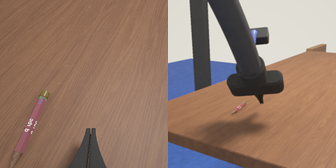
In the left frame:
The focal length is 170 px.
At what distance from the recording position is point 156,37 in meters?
0.301

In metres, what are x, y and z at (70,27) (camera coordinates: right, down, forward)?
(-0.023, -0.099, 0.307)

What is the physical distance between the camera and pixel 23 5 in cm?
33.9

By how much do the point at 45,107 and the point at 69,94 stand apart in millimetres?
35

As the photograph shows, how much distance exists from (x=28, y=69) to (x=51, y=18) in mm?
120

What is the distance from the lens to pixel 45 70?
252 millimetres

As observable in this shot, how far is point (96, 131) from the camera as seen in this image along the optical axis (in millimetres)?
204

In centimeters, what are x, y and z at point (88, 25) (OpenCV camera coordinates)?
(0.9, -10.5, 31.2)

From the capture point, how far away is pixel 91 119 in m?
0.212

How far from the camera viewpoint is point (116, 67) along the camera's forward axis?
0.259 metres

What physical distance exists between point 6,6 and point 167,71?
0.311 meters

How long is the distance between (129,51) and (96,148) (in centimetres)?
18.9

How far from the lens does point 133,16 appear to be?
0.335 metres

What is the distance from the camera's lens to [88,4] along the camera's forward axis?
0.352 meters

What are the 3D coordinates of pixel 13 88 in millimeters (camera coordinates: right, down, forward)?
(-91, 6, 235)

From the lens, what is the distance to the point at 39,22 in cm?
31.3
